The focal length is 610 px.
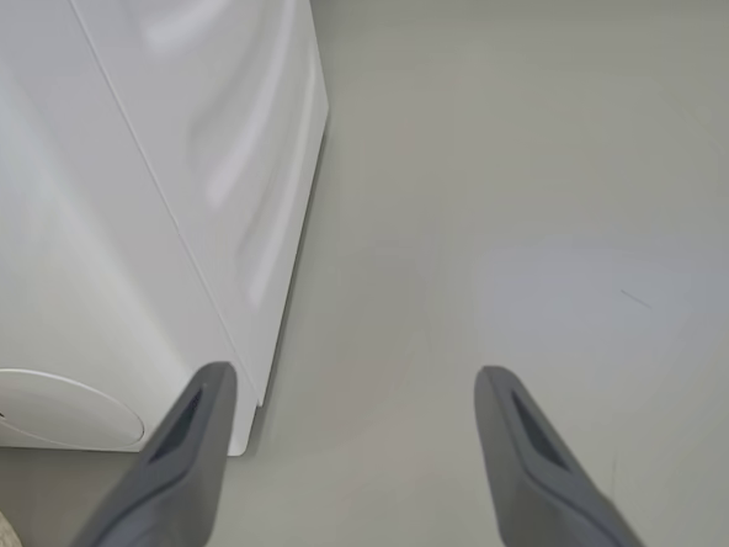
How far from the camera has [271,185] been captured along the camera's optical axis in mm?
458

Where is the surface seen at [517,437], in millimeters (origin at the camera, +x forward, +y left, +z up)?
(88, -22, -23)

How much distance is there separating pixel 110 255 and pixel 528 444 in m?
0.211

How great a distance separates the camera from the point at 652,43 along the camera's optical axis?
69.8cm

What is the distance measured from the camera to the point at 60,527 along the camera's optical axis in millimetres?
391

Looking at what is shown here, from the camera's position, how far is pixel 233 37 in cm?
37.7

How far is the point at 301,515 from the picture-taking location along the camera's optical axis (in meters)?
0.384

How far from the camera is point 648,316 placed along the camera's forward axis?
17.82 inches

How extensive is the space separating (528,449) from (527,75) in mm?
670

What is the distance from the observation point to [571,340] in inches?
17.63

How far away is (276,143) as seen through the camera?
1.547 ft

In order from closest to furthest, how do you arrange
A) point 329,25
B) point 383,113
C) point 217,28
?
point 217,28 < point 383,113 < point 329,25

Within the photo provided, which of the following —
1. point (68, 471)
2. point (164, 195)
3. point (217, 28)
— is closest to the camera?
point (164, 195)

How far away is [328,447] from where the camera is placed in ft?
1.355

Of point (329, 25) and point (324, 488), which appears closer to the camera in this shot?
point (324, 488)

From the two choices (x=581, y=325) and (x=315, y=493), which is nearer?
(x=315, y=493)

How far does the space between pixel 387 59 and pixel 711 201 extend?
40.5 cm

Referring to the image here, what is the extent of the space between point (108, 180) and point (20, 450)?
297 mm

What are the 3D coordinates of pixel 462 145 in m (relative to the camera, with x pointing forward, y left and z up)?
(0.620, -0.098, 0.128)

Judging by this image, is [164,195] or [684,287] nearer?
[164,195]

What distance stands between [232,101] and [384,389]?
0.223 m

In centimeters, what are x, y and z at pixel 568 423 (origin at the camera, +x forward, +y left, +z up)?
(40.4, -13.3, -9.8)

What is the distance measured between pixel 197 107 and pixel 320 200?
270mm
